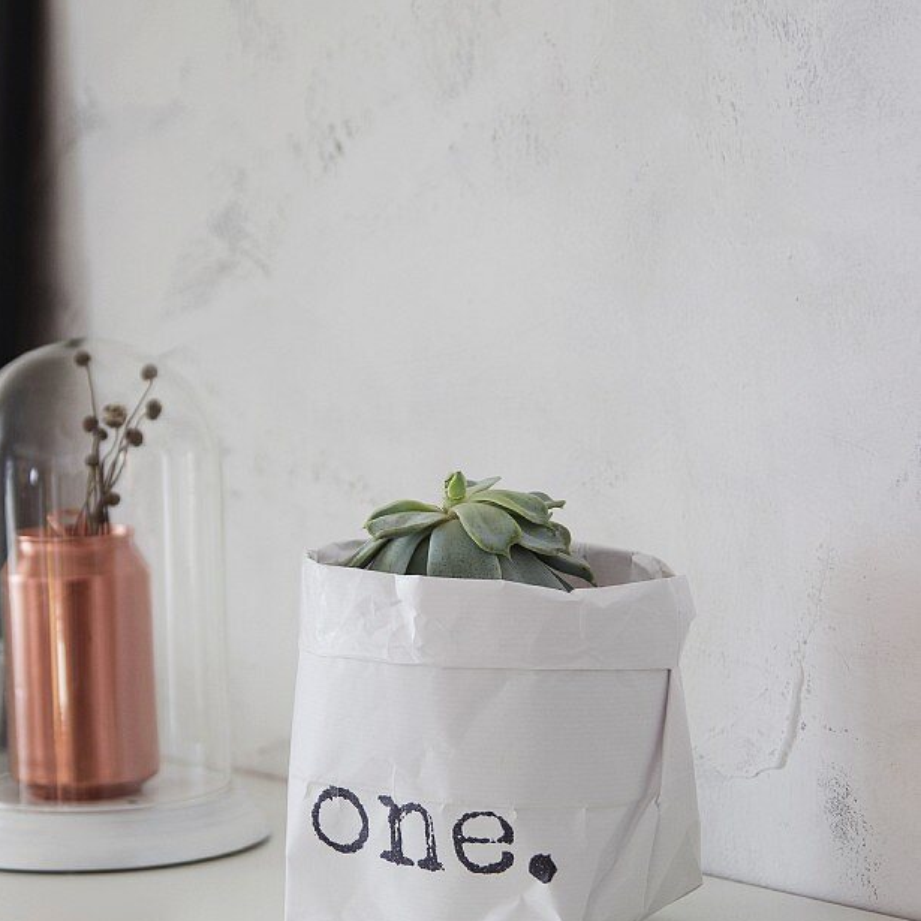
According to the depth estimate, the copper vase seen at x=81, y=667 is 107.2 cm from the camera.
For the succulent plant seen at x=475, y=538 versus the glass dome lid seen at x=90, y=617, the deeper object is the glass dome lid.
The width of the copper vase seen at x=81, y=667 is 6.5 cm.
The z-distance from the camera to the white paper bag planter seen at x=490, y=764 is 88.5 cm.
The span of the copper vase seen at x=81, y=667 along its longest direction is 11.9 cm.
